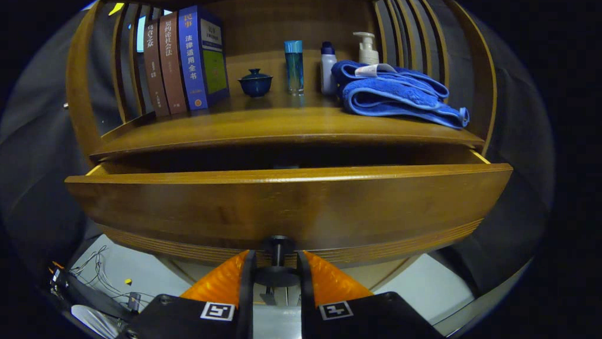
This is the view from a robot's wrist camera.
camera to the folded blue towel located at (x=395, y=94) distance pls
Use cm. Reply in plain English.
The estimated depth of the folded blue towel located at (x=395, y=94) from the camera is 19.0 centimeters.
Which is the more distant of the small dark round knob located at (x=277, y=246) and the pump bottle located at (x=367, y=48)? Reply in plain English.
For the small dark round knob located at (x=277, y=246) versus the pump bottle located at (x=367, y=48), the deeper object is the pump bottle.
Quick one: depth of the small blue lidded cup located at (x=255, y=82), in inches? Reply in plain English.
Seen from the camera, the small blue lidded cup located at (x=255, y=82) lies at a depth of 12.7 inches.
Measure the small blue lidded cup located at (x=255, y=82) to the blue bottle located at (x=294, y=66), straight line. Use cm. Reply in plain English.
The small blue lidded cup located at (x=255, y=82) and the blue bottle located at (x=294, y=66) sit about 8.8 centimeters from each other.
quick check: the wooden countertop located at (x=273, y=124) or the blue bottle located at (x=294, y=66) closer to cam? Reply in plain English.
Out of the wooden countertop located at (x=273, y=124) and the blue bottle located at (x=294, y=66), closest to the camera is the wooden countertop.
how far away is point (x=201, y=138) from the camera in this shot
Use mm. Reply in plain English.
Along the camera's viewing axis, point (x=201, y=138) is 155 millimeters out.
